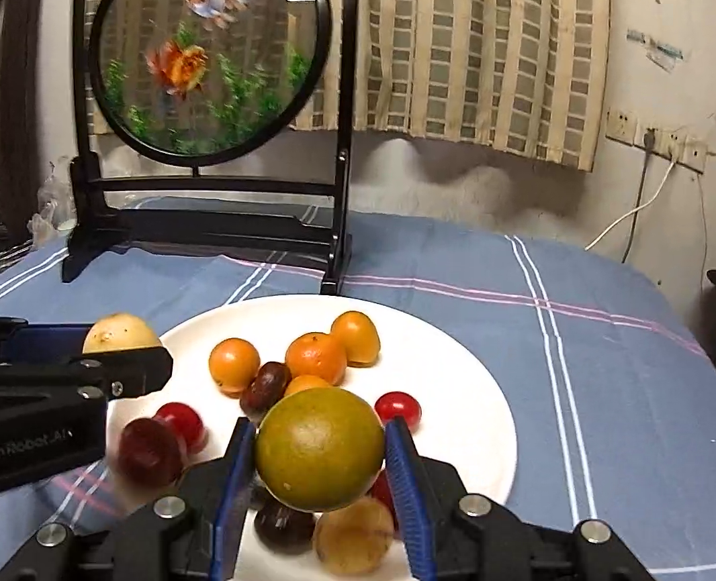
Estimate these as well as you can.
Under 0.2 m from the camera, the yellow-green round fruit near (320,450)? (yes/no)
yes
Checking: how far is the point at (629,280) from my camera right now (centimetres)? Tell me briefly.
From the viewpoint of this photo, the point at (629,280) is 48.1 cm away.
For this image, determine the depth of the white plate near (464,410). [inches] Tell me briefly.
The white plate near (464,410) sits 10.4 in from the camera.
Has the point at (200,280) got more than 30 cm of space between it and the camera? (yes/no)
yes
